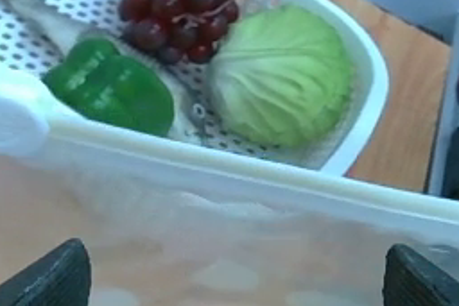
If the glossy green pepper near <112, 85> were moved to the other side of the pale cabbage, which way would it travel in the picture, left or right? Right.
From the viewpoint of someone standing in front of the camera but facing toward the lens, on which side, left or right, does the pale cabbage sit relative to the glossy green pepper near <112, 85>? Left.
